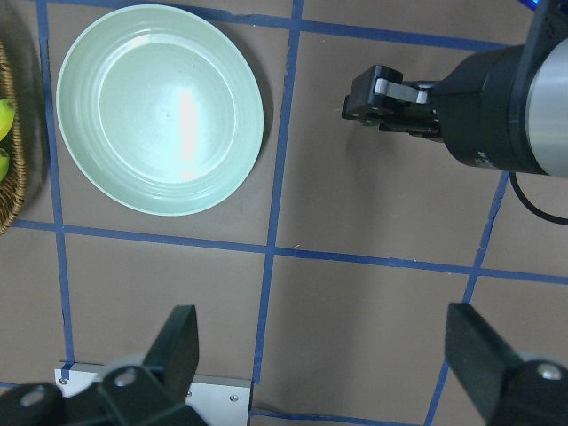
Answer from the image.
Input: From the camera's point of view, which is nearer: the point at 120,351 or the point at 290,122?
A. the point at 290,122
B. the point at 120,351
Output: A
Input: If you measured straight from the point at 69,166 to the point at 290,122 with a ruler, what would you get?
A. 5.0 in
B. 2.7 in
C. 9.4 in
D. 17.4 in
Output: C
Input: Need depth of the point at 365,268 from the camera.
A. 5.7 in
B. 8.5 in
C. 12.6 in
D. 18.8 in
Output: D
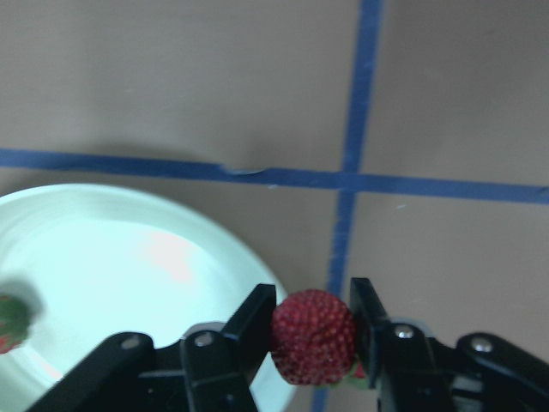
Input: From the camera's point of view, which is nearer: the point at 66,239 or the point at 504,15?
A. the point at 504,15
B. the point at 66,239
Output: A
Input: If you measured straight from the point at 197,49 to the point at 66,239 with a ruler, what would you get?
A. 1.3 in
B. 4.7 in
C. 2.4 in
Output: B
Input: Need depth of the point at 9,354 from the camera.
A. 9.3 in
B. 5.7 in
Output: A
